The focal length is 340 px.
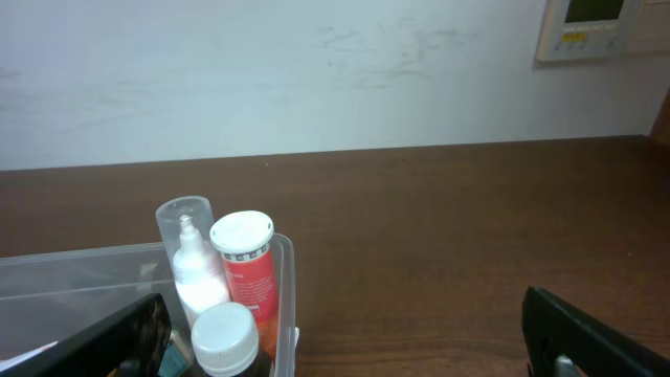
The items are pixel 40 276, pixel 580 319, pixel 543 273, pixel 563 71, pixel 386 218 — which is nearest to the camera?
pixel 580 319

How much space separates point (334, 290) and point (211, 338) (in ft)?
0.618

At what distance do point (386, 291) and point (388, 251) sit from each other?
0.060m

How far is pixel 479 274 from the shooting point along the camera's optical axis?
1.116ft

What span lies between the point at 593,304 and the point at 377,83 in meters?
0.428

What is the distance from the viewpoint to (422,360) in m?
0.264

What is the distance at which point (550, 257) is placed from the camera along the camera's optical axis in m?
0.356

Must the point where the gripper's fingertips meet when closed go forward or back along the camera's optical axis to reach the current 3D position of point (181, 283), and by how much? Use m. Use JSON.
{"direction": "forward", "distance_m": 0.106}

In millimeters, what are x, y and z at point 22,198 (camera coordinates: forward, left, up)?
(542, 499, -18)

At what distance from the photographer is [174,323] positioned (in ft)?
0.294

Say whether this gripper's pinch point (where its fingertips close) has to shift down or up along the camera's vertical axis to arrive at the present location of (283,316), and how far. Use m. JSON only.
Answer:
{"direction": "down", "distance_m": 0.037}

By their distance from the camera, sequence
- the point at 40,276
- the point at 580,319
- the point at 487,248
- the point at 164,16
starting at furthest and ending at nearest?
the point at 164,16
the point at 487,248
the point at 40,276
the point at 580,319

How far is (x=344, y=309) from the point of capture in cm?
31.2

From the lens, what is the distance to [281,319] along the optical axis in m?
0.186

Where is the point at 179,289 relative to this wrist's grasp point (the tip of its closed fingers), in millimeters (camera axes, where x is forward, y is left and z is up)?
(109, 92, -27)

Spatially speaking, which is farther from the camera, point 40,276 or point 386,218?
point 386,218

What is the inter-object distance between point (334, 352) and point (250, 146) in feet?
1.447

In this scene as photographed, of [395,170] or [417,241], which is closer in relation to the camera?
[417,241]

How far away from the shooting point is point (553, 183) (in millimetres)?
488

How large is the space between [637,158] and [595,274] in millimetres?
341

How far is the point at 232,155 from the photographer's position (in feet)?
2.092

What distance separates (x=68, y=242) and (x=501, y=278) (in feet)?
1.688

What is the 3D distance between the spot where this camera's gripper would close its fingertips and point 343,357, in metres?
0.202

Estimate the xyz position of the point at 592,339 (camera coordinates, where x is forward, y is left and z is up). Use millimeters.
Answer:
(64, -50, -29)

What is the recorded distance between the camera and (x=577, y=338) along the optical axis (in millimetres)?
67

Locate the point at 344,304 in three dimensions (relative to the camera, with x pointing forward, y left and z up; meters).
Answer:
(0.317, -0.012, -0.109)

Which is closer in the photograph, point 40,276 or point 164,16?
point 40,276
